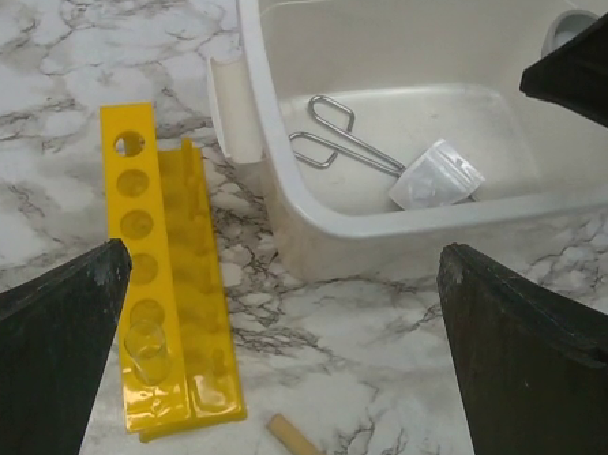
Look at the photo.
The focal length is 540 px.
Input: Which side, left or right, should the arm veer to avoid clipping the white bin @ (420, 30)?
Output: Left
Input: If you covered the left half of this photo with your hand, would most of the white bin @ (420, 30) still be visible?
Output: Yes
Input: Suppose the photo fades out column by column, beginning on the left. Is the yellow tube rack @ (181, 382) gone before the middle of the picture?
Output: Yes
